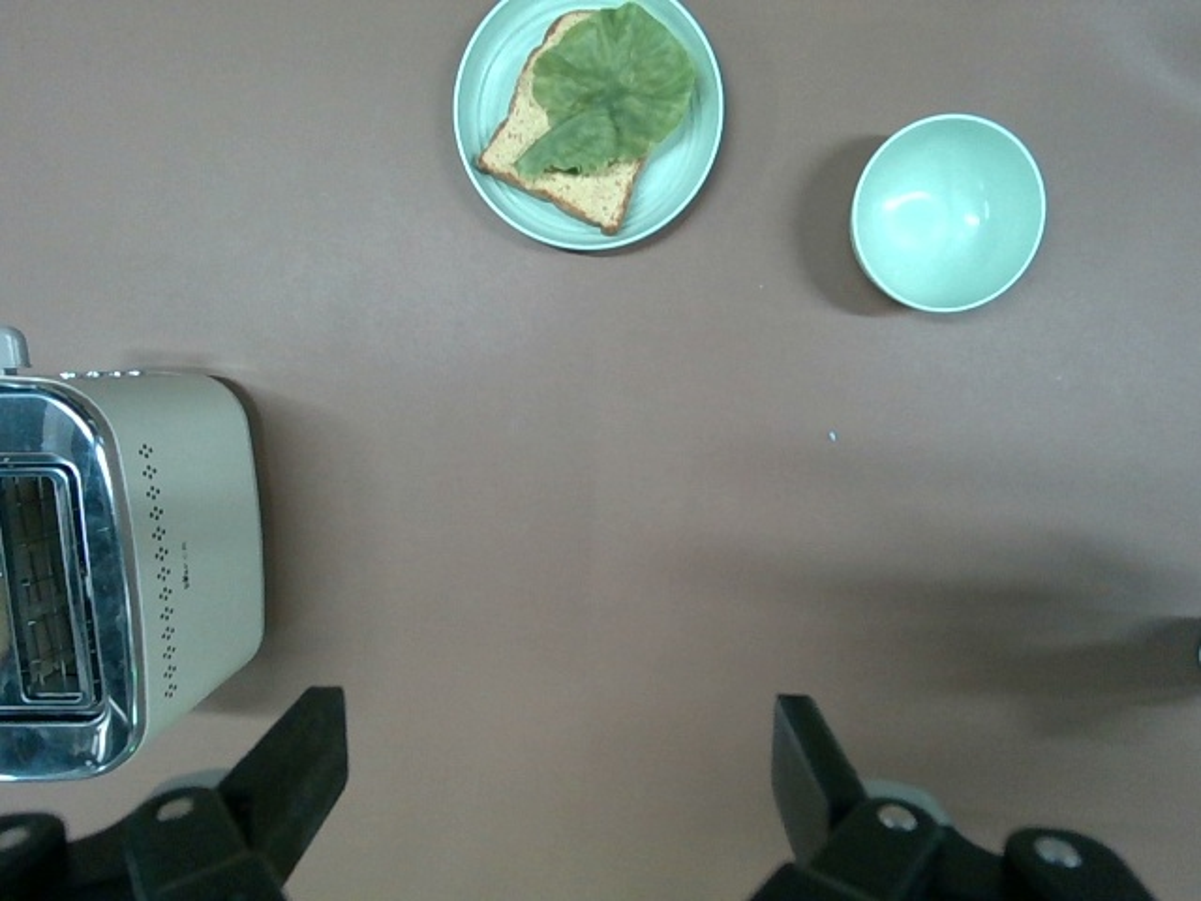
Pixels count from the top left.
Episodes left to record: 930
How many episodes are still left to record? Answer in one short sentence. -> There are 930 episodes left to record.
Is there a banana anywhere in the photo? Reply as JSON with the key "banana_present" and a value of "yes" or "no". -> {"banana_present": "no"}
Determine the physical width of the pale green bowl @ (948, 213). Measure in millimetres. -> 134mm
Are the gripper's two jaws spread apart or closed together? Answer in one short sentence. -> The gripper's jaws are spread apart.
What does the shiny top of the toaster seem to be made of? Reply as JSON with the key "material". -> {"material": "metal"}
